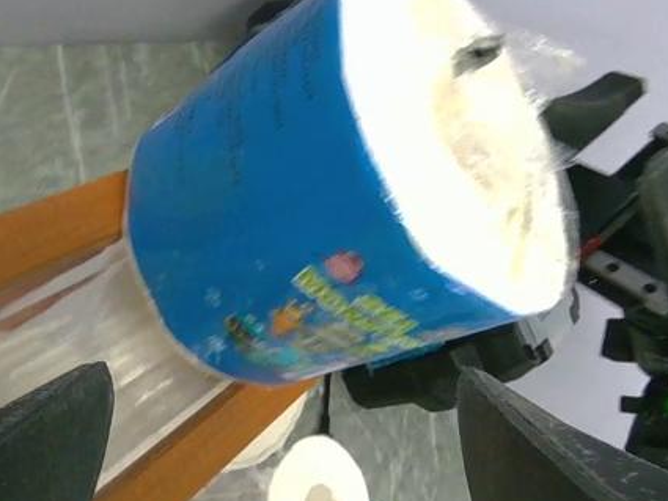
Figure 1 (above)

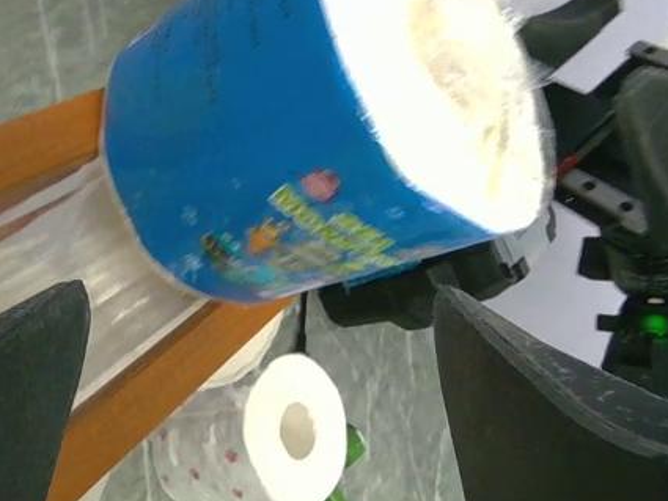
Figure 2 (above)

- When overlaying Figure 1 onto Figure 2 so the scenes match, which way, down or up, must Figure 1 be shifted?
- Up.
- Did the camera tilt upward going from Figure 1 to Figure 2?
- No.
